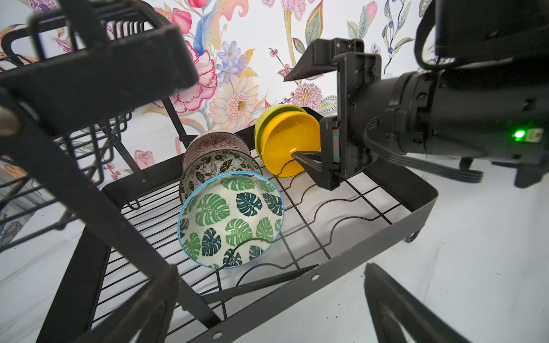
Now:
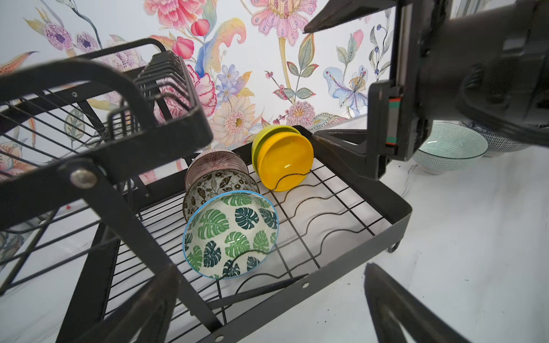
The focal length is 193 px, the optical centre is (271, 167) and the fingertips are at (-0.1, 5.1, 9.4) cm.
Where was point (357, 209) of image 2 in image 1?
[371, 196]
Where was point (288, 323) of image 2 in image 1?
[294, 319]
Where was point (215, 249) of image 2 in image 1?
[215, 236]
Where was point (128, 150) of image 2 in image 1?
[67, 81]
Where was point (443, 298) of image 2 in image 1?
[471, 294]
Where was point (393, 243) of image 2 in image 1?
[412, 232]
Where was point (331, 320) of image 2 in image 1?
[342, 315]
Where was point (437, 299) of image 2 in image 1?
[464, 295]
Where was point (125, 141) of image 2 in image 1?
[60, 64]
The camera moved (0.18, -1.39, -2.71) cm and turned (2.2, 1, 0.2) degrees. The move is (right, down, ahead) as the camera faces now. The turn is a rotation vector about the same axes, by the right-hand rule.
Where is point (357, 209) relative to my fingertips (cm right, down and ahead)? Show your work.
Match in image 1: (371, 196)
Lens distortion: small, but non-square pixels can throw off triangulation
Depth by eye ≈ 30.3 cm
Right of the camera ≈ 13.5 cm
Down from the camera ≈ 6.3 cm
Offset = (right, down, depth) − fingertips = (13.5, 6.3, 30.3) − (-0.1, 5.1, 9.4) = (13.6, 1.2, 20.9) cm
Would closing now pinch that exact spot? no
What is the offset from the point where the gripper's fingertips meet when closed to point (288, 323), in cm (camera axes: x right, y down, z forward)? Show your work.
Match in image 1: (294, 319)
Lens distortion: small
With the camera's turn undone = (294, 319) rotated by (-2.2, -1, -0.2) degrees = (292, 331)
Disparity in y = 331 − 323 = 8 px, too small to triangulate
Depth by eye ≈ 23.0 cm
Right of the camera ≈ 2.0 cm
Down from the camera ≈ 17.5 cm
Offset = (right, down, depth) − fingertips = (2.0, 17.5, 23.0) − (-0.1, 5.1, 9.4) = (2.1, 12.4, 13.6) cm
Would closing now pinch that exact spot? no
